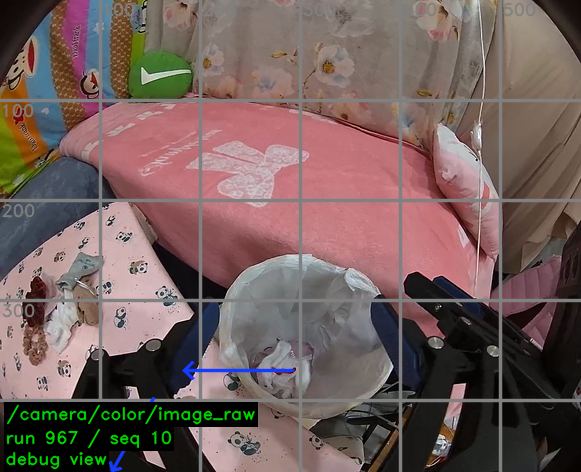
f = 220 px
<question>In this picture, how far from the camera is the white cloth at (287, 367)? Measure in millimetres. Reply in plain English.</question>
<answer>Depth: 401mm.</answer>
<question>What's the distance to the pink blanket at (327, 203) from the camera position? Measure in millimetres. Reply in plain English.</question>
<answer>I'd estimate 427mm.</answer>
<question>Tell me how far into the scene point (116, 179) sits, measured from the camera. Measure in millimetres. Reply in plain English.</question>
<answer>That's 436mm.</answer>
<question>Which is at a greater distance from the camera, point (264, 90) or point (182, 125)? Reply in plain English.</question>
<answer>Point (264, 90).</answer>
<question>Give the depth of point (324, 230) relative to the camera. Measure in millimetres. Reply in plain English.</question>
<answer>About 377mm.</answer>
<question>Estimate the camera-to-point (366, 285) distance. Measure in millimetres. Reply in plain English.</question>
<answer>I'd estimate 335mm.</answer>
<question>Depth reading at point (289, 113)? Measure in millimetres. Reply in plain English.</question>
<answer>Roughly 786mm from the viewpoint.</answer>
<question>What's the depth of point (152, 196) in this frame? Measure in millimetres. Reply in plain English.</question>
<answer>Looks like 402mm.</answer>
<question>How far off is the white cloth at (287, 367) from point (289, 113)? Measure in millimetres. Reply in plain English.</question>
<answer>Somewhere around 845mm.</answer>
